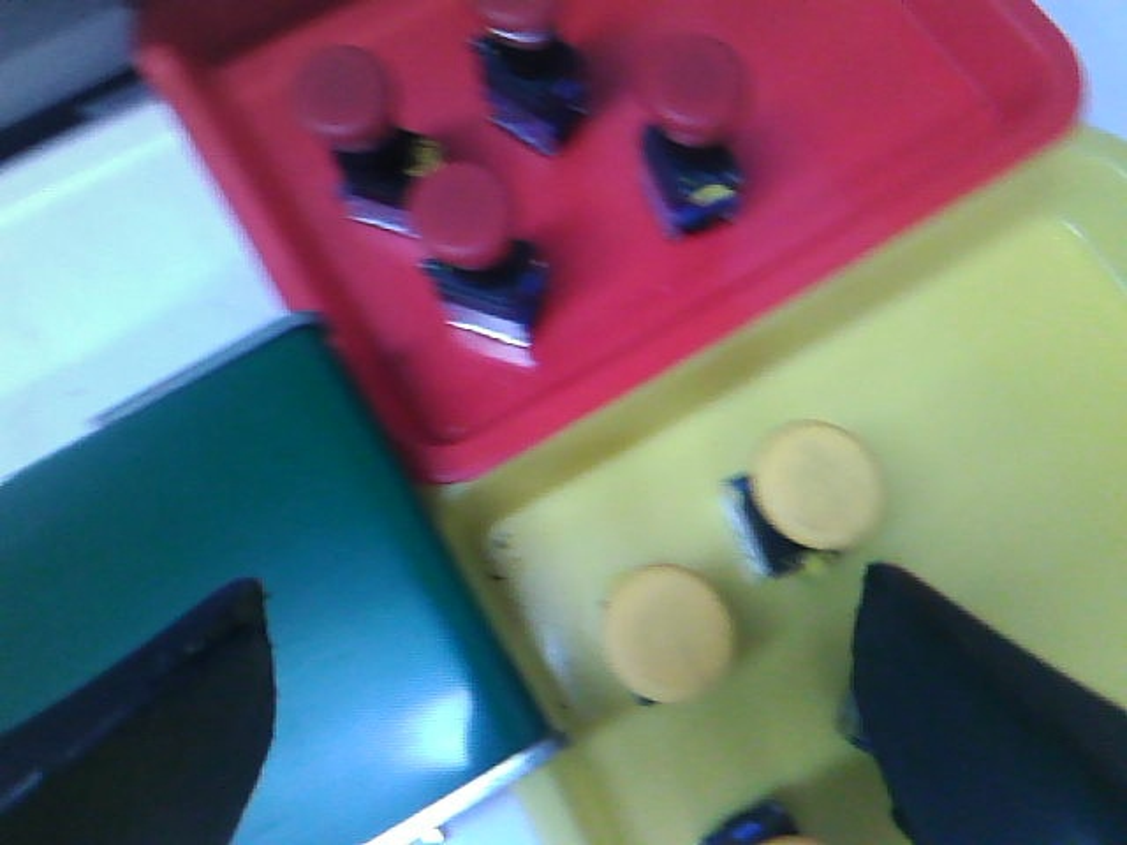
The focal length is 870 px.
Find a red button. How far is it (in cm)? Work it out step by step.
Position in the image: (694, 78)
Edge pixels: (641, 89), (745, 89)
Size in pixels = 745 - 641 = 104 px
True size: about 3.5 cm
Distance from the camera = focal length * true size / size in pixels = 870 * 3.5 / 104 = 29.3 cm
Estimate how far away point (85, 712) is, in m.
0.081
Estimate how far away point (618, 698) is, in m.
0.312
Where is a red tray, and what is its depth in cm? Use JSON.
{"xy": [893, 104], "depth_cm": 37.8}
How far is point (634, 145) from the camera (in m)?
0.378
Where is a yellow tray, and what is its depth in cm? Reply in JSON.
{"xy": [969, 347], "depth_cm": 34.6}
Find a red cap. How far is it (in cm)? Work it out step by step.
Position in the image: (460, 206)
Edge pixels: (460, 164), (460, 266)
Size in pixels = 266 - 164 = 102 px
True size: about 3.5 cm
Distance from the camera = focal length * true size / size in pixels = 870 * 3.5 / 102 = 29.9 cm
